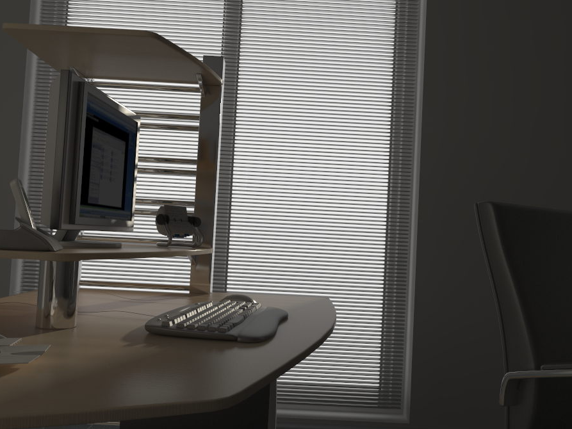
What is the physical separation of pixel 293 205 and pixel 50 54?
1.57 m

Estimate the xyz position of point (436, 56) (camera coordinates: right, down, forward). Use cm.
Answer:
(76, -80, 288)

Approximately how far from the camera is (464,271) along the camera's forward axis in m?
2.84

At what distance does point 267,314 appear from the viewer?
1417 mm

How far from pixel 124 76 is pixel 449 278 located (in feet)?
5.99

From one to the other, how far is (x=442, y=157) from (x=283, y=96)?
2.86ft

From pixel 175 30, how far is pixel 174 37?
0.38 ft

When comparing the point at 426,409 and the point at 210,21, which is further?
the point at 210,21

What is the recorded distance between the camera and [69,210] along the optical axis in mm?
1359

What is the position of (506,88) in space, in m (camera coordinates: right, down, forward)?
(1.12, -0.64, 2.88)

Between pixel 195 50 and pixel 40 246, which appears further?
pixel 195 50

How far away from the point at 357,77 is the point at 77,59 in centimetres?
159

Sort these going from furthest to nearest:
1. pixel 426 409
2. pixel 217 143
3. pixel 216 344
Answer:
pixel 426 409
pixel 217 143
pixel 216 344

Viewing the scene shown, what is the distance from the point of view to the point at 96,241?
1.61 meters

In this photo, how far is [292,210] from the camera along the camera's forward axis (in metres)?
3.02

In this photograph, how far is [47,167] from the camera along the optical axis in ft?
4.36

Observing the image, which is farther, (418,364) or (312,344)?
(418,364)

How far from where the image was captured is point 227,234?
3005 millimetres

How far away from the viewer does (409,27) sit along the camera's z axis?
2.96 meters

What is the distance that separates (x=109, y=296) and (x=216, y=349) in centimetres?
81

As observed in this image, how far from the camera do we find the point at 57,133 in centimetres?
132

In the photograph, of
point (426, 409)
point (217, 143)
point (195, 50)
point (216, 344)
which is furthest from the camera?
point (195, 50)

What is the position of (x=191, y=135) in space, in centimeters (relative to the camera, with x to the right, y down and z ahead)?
(-51, -42, 303)
